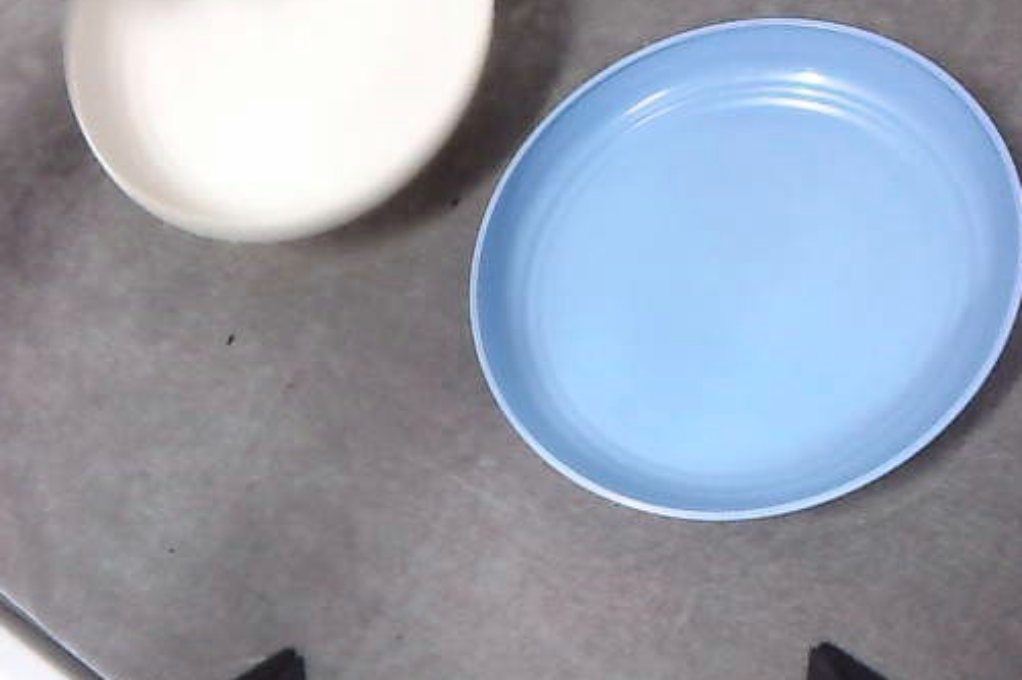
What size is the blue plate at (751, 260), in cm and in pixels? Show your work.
Real span ≈ 19.7 cm
Opposite edges: (497, 395), (1003, 142)
Apparent span = √((1003 − 497)² + (395 − 142)²) = 566 px
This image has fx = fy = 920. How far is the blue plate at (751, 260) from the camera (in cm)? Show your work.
Distance from the camera = focal length × real span ÷ apparent span = 920 × 19.7 ÷ 566 = 32.0 cm
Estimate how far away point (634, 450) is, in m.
0.345
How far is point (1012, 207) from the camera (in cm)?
31.0
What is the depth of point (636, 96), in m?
0.378
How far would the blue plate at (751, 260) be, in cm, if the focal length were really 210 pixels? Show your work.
Distance from the camera = focal length × real span ÷ apparent span = 210 × 19.7 ÷ 566 = 7.3 cm
